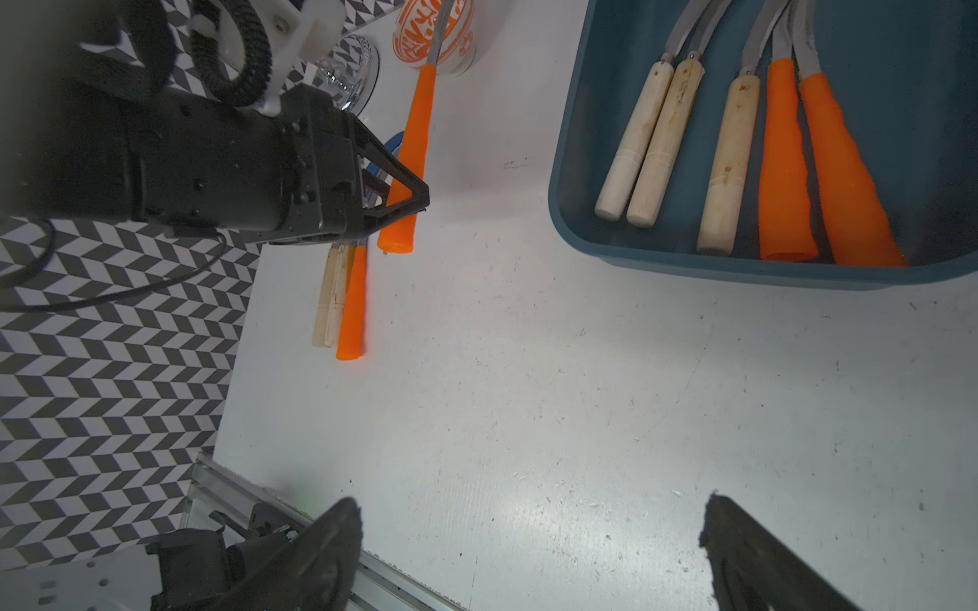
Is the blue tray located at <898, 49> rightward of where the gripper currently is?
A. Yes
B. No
A
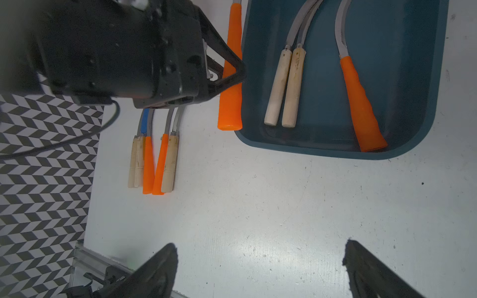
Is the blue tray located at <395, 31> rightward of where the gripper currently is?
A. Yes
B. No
A
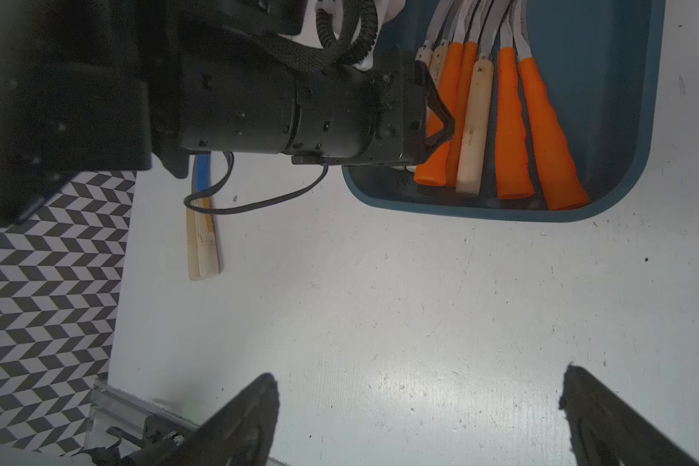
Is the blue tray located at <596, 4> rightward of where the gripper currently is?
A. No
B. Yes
B
